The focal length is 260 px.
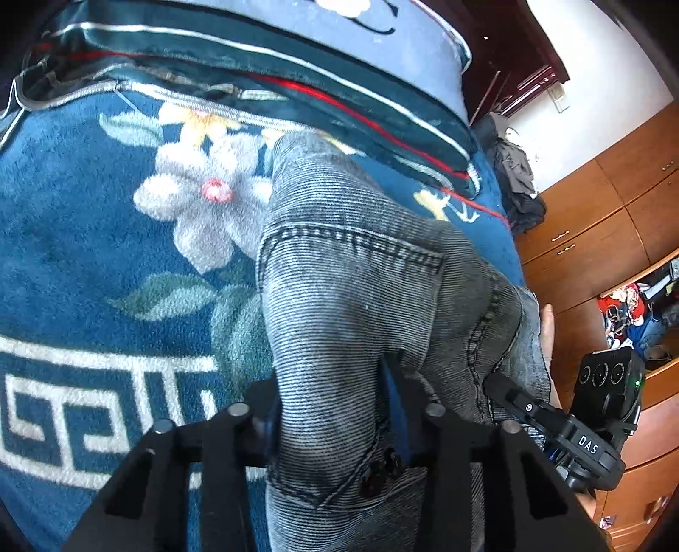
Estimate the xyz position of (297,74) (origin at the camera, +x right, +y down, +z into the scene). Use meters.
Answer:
(-0.038, -0.214, 0.190)

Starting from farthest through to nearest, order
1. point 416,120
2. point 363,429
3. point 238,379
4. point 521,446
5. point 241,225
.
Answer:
point 416,120 → point 241,225 → point 238,379 → point 363,429 → point 521,446

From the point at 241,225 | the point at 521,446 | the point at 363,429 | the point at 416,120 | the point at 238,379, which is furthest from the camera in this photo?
the point at 416,120

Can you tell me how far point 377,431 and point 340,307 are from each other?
1.97 inches

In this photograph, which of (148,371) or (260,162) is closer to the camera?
(148,371)

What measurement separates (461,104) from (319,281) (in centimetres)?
38.7

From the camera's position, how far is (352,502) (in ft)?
0.23

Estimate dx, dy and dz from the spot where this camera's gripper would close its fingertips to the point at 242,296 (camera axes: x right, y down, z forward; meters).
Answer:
(-0.049, -0.032, 0.002)

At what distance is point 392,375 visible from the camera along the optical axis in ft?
0.30

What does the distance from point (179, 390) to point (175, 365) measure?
1.2 centimetres

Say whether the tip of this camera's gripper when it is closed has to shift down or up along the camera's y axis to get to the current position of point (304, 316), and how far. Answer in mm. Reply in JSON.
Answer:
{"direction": "up", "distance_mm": 26}

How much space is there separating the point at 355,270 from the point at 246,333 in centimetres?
6.5

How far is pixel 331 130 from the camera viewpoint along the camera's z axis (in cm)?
21.8

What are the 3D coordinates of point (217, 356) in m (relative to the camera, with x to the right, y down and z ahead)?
(-0.057, 0.032, 0.114)

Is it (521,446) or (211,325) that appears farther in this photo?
(211,325)

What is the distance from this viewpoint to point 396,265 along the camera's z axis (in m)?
0.11

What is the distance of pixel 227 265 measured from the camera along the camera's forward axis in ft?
0.44

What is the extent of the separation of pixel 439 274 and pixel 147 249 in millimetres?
153

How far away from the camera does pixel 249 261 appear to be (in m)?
0.14

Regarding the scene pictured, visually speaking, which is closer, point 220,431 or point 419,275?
point 220,431

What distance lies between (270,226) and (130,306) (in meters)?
0.08

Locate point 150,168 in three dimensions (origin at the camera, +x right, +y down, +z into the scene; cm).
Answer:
(-11.7, -7.7, 12.1)

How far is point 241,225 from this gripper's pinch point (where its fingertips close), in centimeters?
9.5

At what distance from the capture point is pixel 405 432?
0.07 metres

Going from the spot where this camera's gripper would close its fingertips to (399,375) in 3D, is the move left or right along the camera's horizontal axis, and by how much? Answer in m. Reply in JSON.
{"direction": "right", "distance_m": 0.025}

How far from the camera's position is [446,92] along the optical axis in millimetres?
255

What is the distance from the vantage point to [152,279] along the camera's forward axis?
4.21 inches
